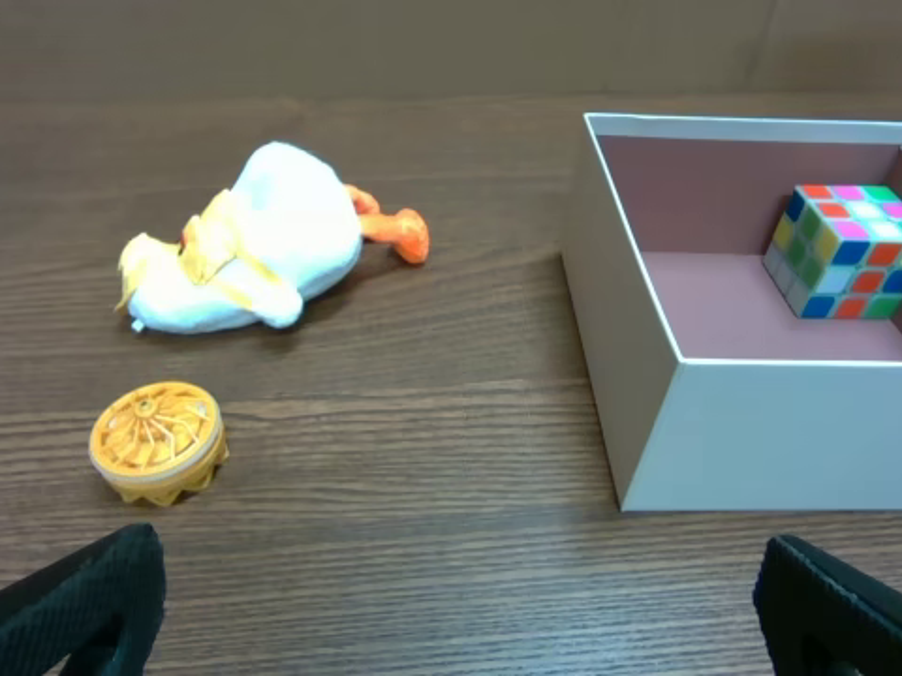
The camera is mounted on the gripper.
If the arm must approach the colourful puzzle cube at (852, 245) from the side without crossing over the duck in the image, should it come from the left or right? Right.
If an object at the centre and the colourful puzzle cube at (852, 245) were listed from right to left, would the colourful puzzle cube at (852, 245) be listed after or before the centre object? Before.
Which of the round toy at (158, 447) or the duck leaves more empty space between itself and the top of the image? The round toy.
